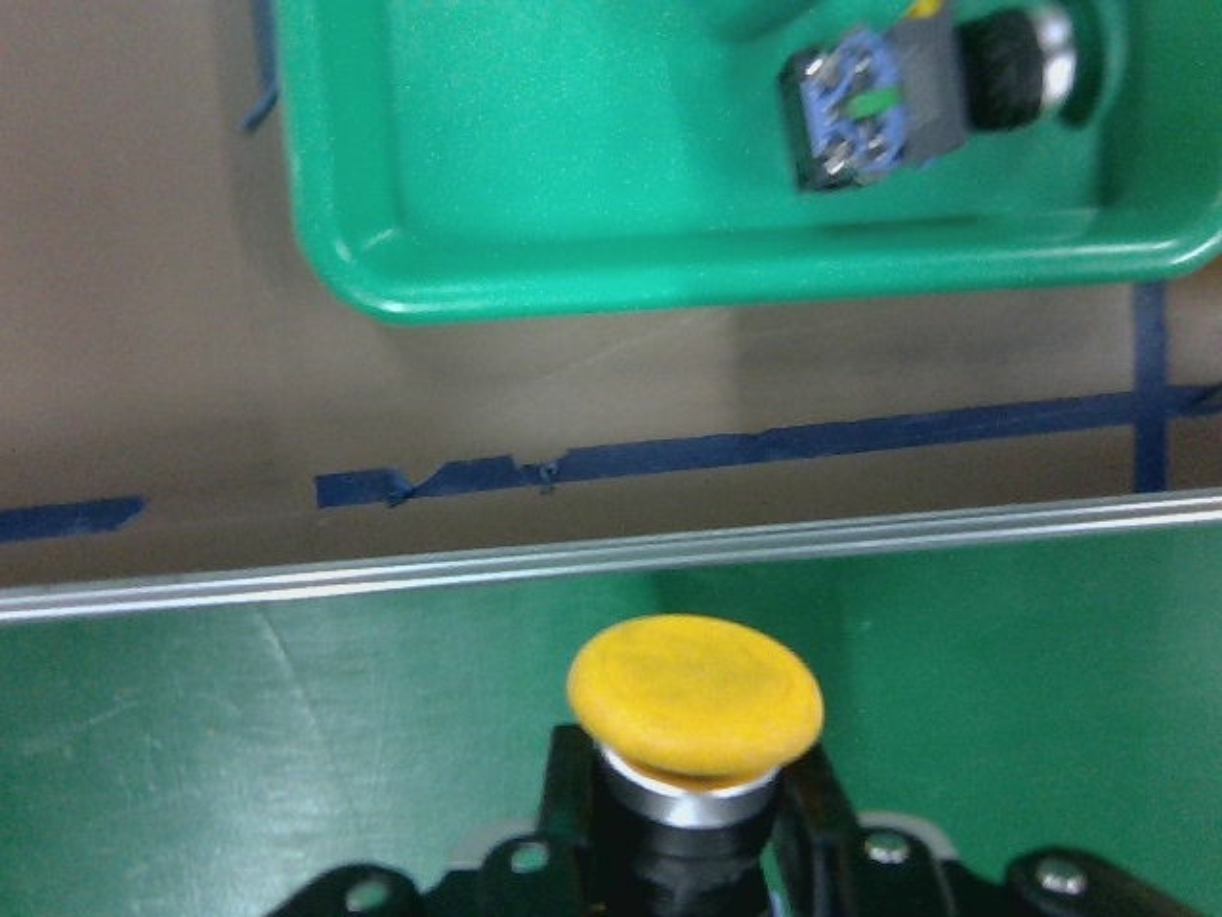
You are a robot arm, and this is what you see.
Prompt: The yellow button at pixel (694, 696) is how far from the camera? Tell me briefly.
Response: From the lens, the yellow button at pixel (694, 696) is about 145 millimetres away.

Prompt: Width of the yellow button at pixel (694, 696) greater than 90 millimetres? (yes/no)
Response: no

